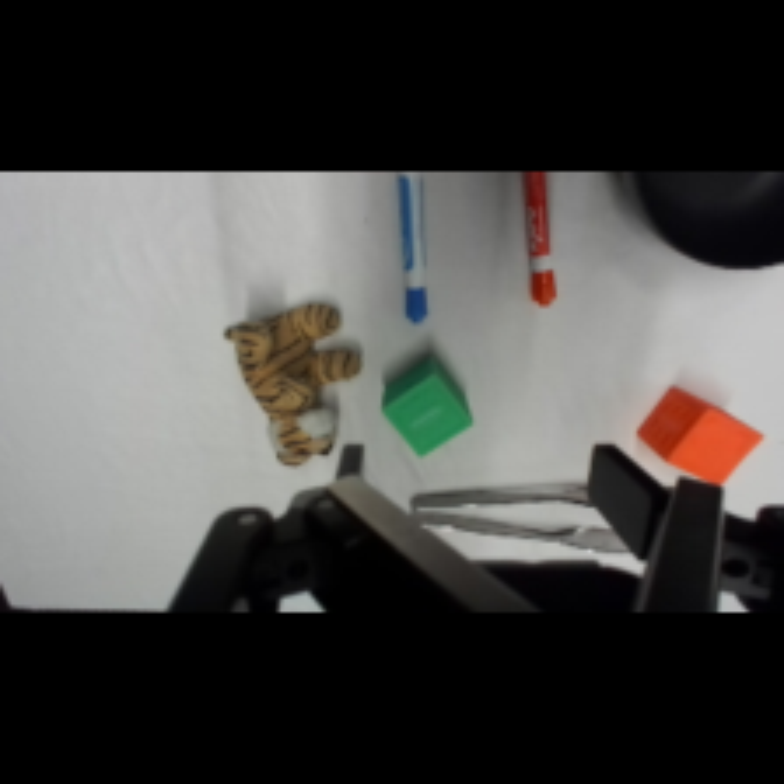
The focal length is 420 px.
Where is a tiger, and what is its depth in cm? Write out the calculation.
Pixel: (292, 372)
Endpoints: (278, 312), (334, 440)
Size in the image = sqrt((334 - 278)^2 + (440 - 312)^2) = 140 px
True size: about 11.5 cm
Depth = focal length * true size / size in the image = 420 * 11.5 / 140 = 34.5 cm
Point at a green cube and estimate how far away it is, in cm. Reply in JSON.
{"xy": [425, 404], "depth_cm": 33.9}
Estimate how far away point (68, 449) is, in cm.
42.4
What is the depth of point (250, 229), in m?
0.343
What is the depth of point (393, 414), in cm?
34.4
